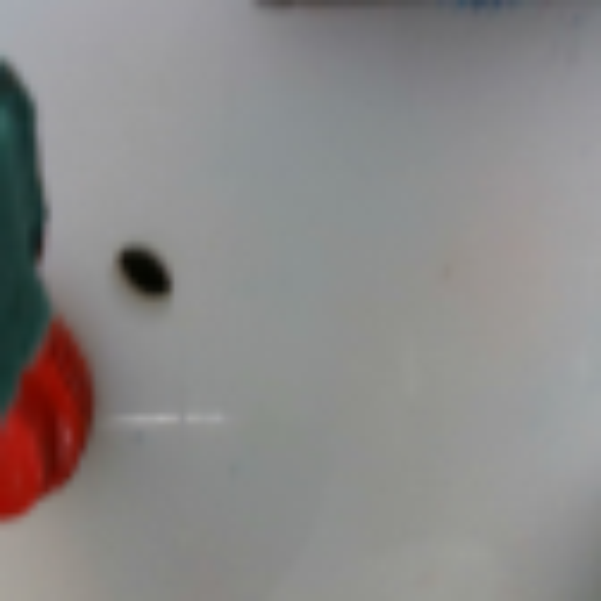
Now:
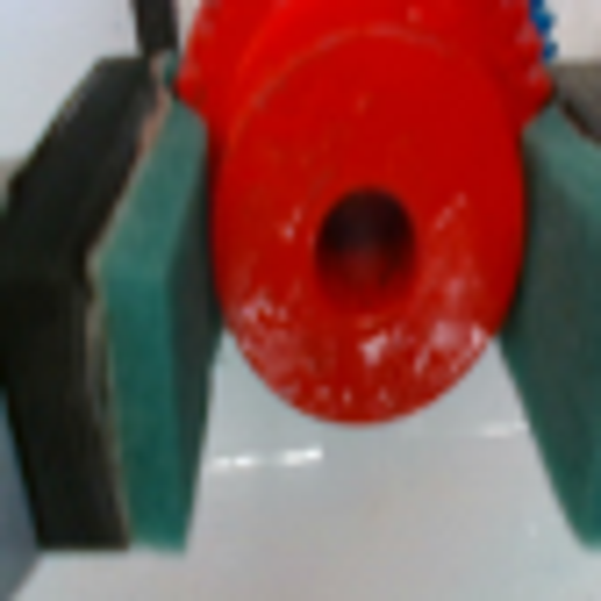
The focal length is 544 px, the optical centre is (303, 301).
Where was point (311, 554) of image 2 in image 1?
out of view
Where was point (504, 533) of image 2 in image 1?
out of view
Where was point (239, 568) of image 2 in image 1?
out of view
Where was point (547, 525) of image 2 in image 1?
out of view
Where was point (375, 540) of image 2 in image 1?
out of view
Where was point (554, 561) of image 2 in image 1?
out of view
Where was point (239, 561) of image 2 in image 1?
out of view
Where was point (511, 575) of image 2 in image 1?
out of view
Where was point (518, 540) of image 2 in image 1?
out of view
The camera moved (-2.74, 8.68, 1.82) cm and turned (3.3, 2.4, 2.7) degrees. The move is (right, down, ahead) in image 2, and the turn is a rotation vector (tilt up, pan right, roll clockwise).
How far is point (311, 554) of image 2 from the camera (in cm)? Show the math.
Same point in image 1: out of view, so can't triangulate
Depth ~ 32.0 cm
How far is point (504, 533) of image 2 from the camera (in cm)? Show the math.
Same point in image 1: out of view, so can't triangulate
Depth ~ 32.2 cm
